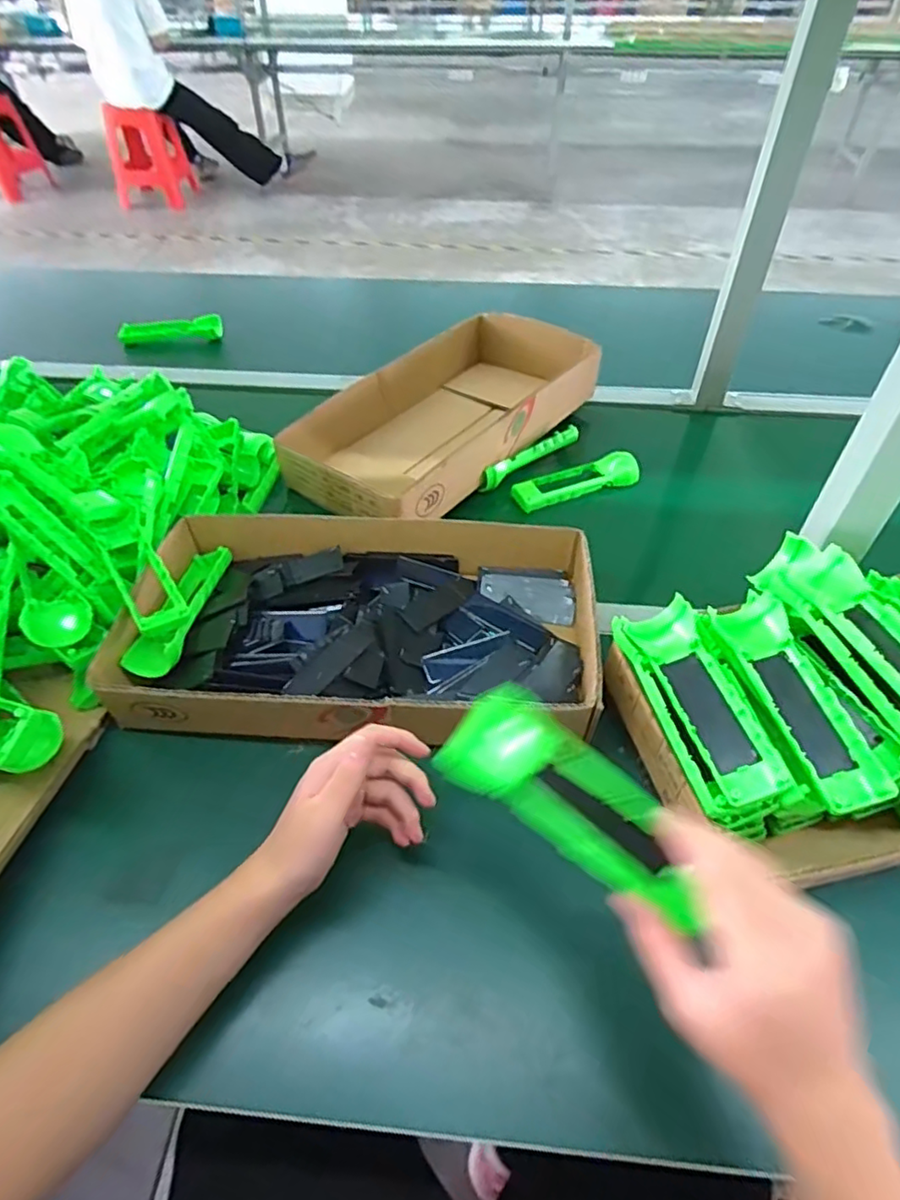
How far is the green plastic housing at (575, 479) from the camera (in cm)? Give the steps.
Endpoints: (512, 498), (639, 465)
Real span ≈ 16.6 cm
Apparent span = √((639 − 512)² + (498 − 465)²) = 131 px
Focal length ≈ 630 px
Distance = focal length × real span ÷ apparent span = 630 × 16.6 ÷ 131 = 79.8 cm
